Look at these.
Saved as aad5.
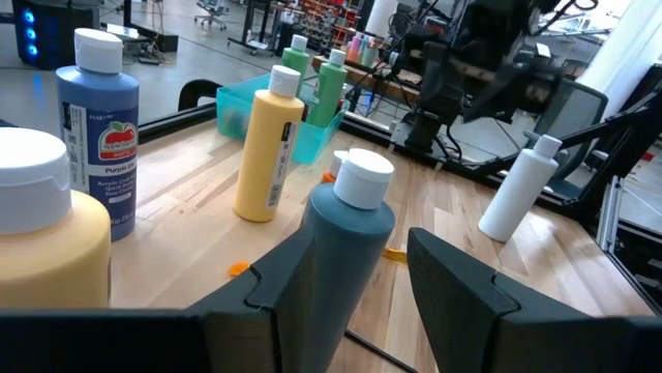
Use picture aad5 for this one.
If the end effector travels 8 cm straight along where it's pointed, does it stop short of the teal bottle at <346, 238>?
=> no
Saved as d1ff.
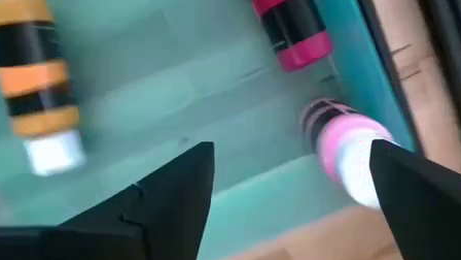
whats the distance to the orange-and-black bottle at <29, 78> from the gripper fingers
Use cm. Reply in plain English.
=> I'd put it at 15.9 cm.
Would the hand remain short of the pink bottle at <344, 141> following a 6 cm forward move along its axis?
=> no
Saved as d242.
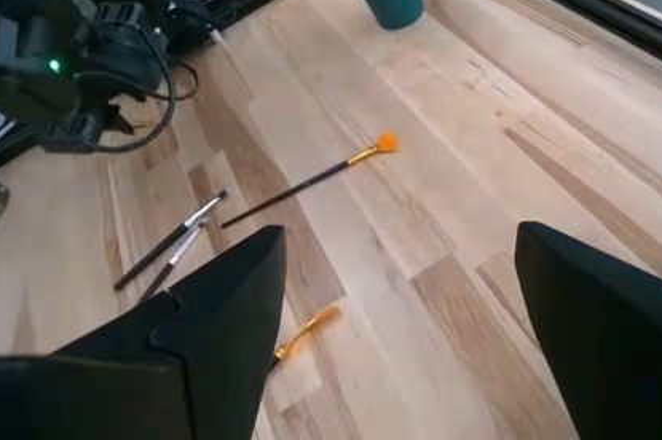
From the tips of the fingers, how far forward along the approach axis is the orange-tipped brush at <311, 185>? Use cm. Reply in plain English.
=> It's 33.4 cm.
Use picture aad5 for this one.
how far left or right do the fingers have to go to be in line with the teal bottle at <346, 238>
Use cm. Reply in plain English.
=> Maybe 0.4 cm to the left.
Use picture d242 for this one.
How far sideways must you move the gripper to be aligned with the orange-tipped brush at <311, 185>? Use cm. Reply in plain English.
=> It comes to 5.6 cm to the left.
